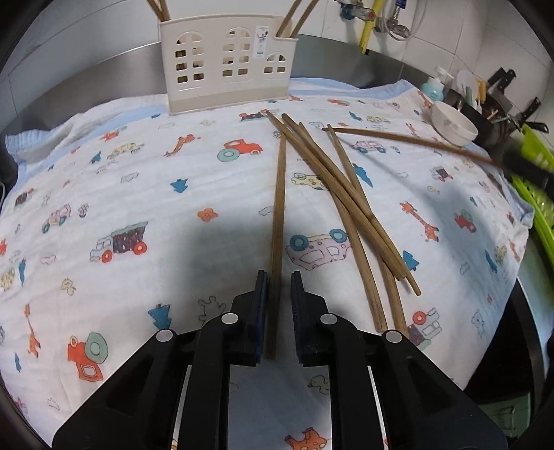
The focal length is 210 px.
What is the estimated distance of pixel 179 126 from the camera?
228 mm

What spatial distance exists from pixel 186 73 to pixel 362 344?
31.8 centimetres

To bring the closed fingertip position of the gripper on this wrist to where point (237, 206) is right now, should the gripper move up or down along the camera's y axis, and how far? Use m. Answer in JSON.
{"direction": "up", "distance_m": 0.048}

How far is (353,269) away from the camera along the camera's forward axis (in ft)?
0.45

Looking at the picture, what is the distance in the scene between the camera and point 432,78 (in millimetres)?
349

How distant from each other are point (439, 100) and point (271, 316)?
0.61 metres

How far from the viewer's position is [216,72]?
0.734ft

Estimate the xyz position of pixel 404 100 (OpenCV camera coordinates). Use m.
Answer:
(0.309, -0.304, 0.397)

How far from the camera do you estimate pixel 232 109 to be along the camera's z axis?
264mm

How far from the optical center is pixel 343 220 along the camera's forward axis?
162mm

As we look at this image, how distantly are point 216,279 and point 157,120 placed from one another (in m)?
0.25

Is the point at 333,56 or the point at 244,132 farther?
the point at 333,56

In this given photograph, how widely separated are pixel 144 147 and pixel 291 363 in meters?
0.25

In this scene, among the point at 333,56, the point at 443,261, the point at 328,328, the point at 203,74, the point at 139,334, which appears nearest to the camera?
the point at 328,328

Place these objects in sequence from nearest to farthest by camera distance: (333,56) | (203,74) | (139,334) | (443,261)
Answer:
(139,334) → (443,261) → (203,74) → (333,56)

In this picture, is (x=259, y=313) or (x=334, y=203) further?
(x=334, y=203)

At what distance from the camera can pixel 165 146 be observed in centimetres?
20.0

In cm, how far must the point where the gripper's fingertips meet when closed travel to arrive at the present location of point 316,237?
4.3

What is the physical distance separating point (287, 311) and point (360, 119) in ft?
1.00

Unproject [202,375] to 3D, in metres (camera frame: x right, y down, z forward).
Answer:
(-0.023, 0.045, 0.049)

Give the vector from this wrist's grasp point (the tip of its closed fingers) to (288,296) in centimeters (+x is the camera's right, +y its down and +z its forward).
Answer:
(0.6, 0.9, -0.7)

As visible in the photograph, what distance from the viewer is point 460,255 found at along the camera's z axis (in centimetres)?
15.5

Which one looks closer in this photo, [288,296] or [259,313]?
[259,313]

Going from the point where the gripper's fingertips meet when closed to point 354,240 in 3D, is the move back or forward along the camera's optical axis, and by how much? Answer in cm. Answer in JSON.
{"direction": "forward", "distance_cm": 1.9}

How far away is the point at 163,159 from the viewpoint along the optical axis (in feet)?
0.61

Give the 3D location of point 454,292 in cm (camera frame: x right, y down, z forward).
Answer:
(15.1, 5.9, 13.1)

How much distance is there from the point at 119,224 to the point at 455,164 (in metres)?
0.48
